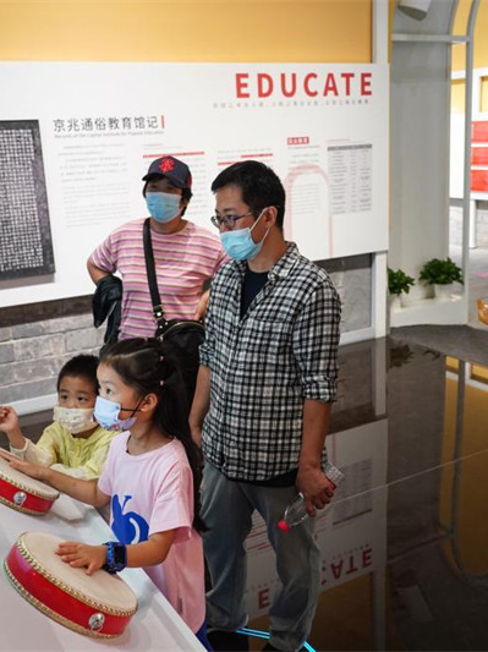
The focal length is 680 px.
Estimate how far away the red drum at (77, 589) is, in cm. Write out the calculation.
Opposite edges: (8, 550), (127, 625)
Physical size ≈ 20.9 cm
Size in the image = √((127 − 8)² + (625 − 550)²) = 141 px
Distance from the camera = focal length × physical size / size in the image = 680 × 20.9 / 141 = 100.8 cm
